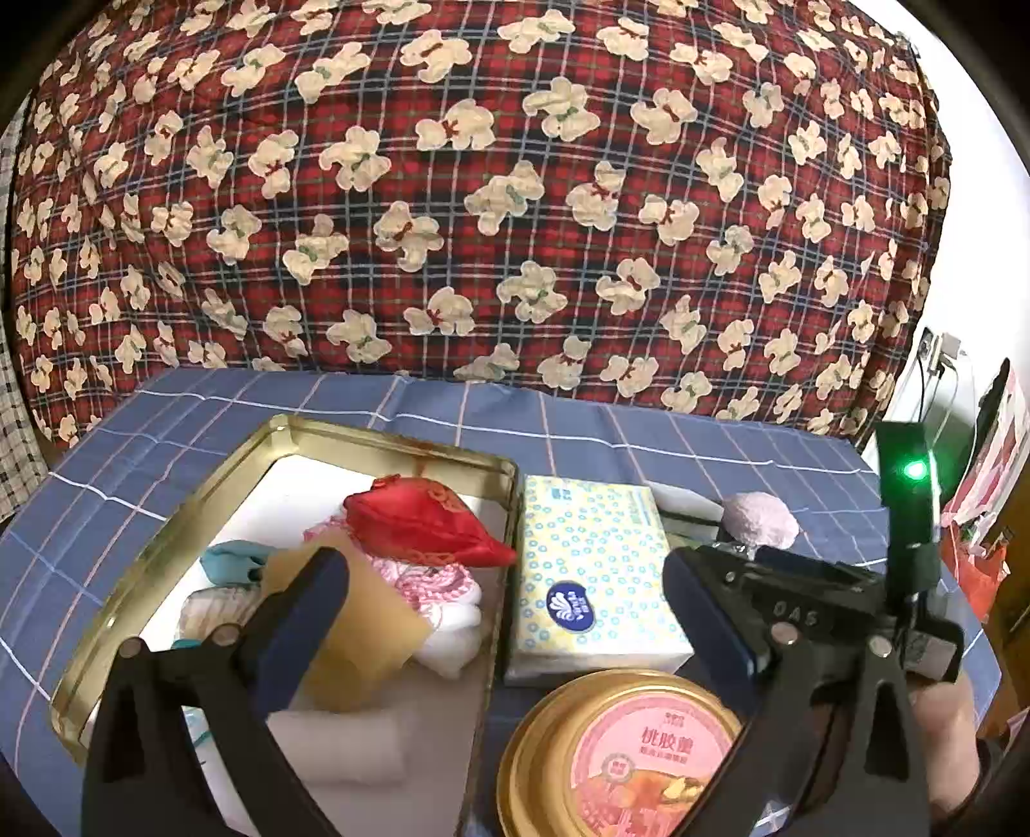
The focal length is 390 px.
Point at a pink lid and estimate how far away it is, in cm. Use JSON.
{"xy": [630, 760], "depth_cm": 11.0}
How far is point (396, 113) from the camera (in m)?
0.27
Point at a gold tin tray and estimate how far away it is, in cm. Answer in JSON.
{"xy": [187, 509], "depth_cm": 18.1}
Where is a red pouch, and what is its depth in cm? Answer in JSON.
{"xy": [420, 522], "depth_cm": 16.5}
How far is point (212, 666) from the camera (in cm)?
5.3
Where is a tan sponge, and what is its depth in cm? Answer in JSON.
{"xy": [359, 637], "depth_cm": 12.7}
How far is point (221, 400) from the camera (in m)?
0.36
